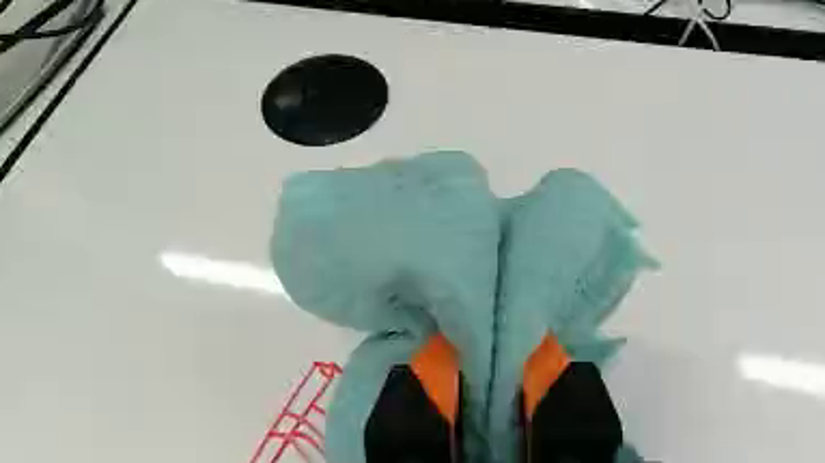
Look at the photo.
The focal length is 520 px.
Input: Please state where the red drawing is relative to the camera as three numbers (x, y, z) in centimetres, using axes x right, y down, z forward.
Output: (-10.1, 9.3, 24.0)
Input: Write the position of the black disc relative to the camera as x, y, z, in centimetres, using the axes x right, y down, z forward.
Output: (-11.3, -10.8, 35.1)
